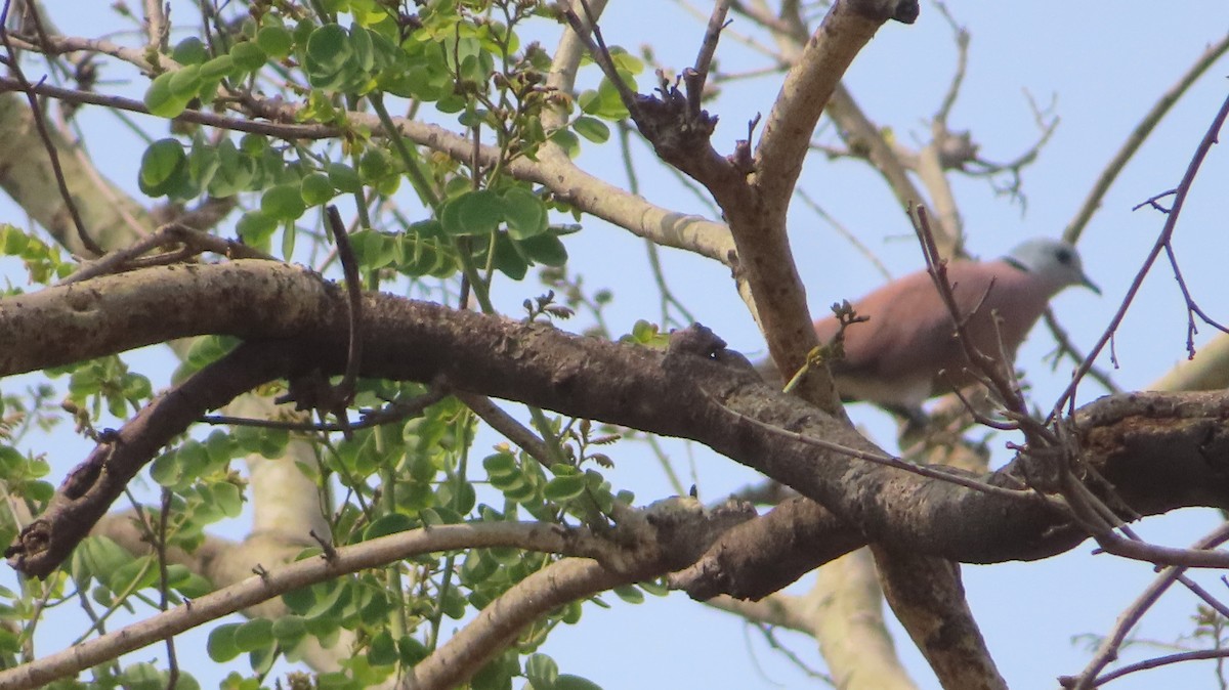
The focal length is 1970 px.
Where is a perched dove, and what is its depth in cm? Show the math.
Location: (928, 324)
Edge pixels: (773, 375), (1077, 257)
Apparent size = √((1077 - 773)² + (375 - 257)²) = 326 px
Actual size ≈ 18.5 cm
Distance = focal length · actual size / apparent size = 1970 · 18.5 / 326 = 111.8 cm
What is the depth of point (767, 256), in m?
0.61
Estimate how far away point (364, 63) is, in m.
0.61
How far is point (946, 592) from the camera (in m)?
0.64
